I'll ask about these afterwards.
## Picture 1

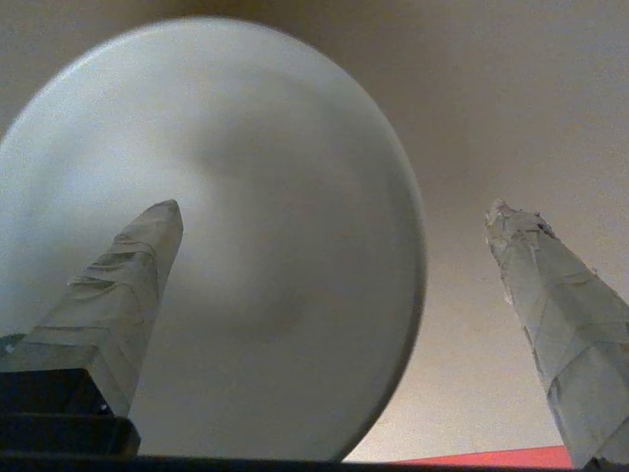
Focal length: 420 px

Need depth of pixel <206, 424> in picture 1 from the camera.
12.3 cm or so.
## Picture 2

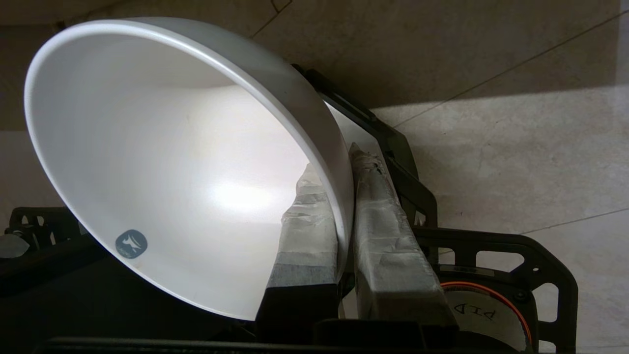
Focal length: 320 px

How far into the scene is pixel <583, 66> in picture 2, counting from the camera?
Maybe 52.1 cm.
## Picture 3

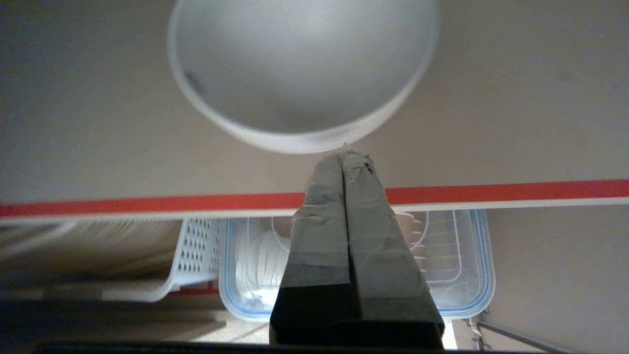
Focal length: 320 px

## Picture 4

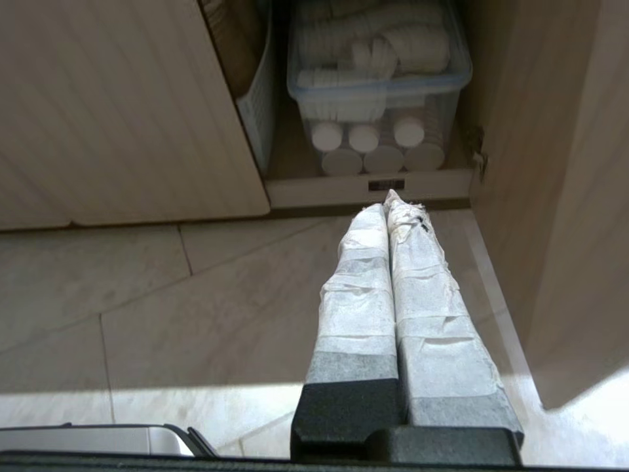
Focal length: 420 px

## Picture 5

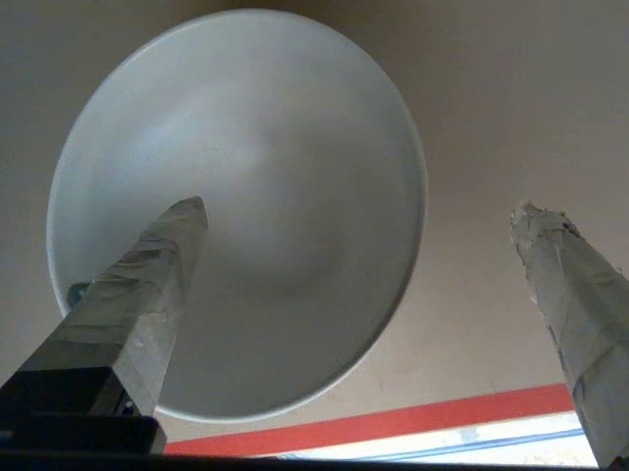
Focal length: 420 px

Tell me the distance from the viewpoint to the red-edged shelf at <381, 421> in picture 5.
Roughly 15.6 cm.
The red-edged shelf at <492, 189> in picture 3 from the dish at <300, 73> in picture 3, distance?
It's about 12.8 cm.
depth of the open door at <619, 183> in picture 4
Roughly 36.2 cm.
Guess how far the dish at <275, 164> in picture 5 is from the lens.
It's roughly 16.3 cm from the lens.
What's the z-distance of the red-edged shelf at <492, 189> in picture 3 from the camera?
17.1 cm, roughly.
